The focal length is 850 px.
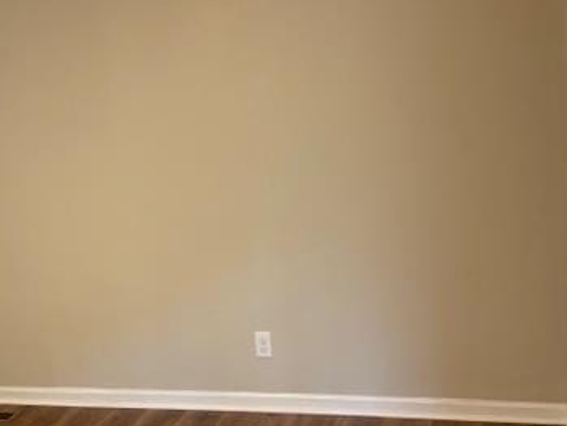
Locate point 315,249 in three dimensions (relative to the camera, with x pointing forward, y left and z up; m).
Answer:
(4.01, -0.15, -0.17)

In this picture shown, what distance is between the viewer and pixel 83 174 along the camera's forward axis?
13.8 feet

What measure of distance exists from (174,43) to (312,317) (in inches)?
57.5

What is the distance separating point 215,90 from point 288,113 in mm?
367

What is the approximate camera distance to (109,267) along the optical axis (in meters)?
4.24

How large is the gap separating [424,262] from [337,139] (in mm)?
685

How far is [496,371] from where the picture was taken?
12.9ft

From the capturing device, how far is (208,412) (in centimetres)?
419

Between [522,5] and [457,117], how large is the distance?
20.7 inches

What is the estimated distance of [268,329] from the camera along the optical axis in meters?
4.11

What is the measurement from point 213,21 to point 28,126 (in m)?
1.10

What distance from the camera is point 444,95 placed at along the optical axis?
12.5 ft

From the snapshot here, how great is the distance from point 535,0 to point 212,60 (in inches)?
56.0

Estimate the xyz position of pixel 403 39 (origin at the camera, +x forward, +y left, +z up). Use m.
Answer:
(3.82, -0.52, 0.76)

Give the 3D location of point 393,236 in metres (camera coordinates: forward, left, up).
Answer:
(3.93, -0.50, -0.11)

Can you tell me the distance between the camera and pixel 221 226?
4084 mm

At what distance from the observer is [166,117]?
4077mm

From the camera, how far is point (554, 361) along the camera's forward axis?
3870 millimetres
